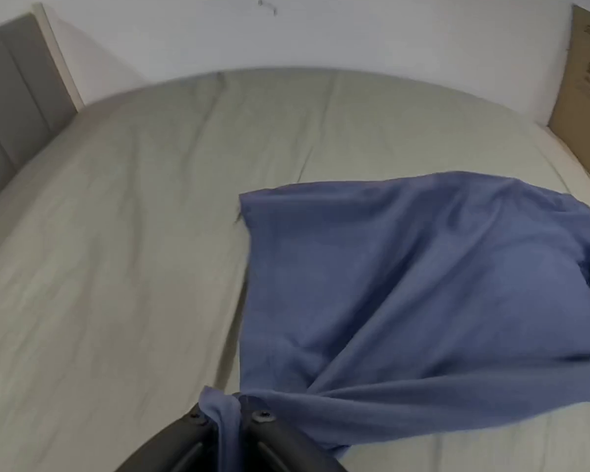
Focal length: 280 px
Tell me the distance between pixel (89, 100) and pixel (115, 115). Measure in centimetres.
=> roughly 31 cm
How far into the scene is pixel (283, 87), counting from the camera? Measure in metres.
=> Roughly 0.52 m from the viewpoint.
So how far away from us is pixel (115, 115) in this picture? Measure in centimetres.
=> Close to 49 cm.
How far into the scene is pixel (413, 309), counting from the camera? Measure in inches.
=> The camera is 7 in from pixel (413, 309).
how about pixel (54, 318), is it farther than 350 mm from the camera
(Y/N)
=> N
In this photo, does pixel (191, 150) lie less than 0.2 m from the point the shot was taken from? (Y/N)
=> N
